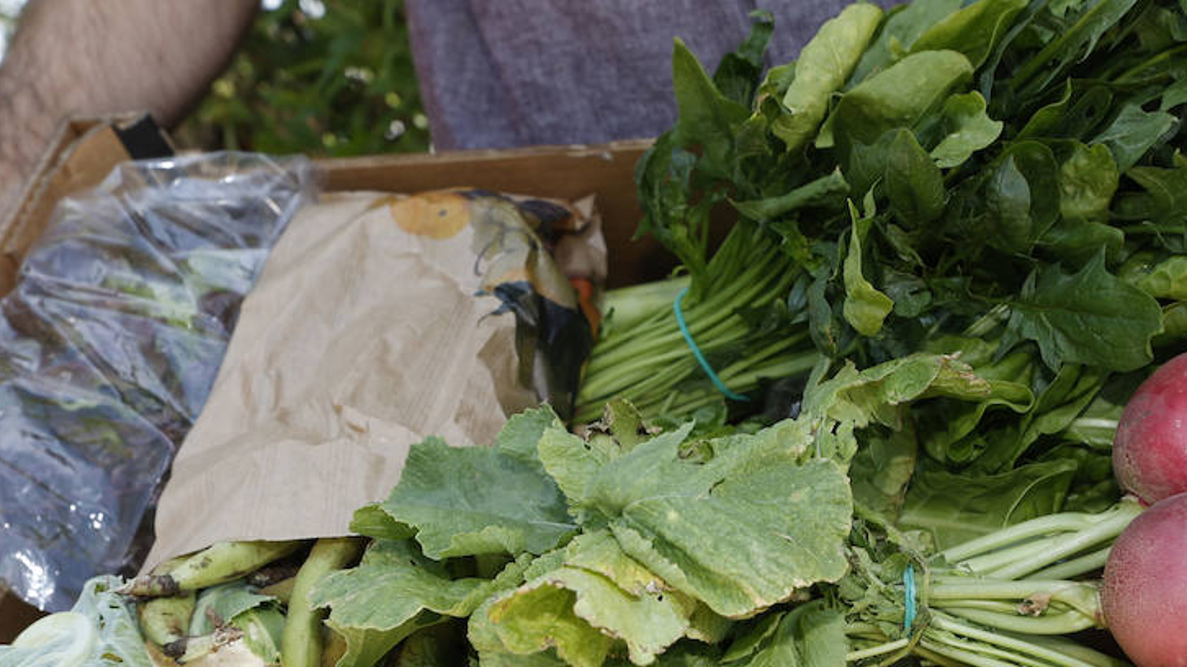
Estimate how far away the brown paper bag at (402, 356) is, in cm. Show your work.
Endpoints: (146, 567), (592, 203)
Actual span: about 18.5 cm
Apparent span = sqrt((592 - 146)^2 + (567 - 203)^2) = 576 px
Focal length: about 2200 px
Depth = focal length * actual span / apparent span = 2200 * 18.5 / 576 = 70.7 cm
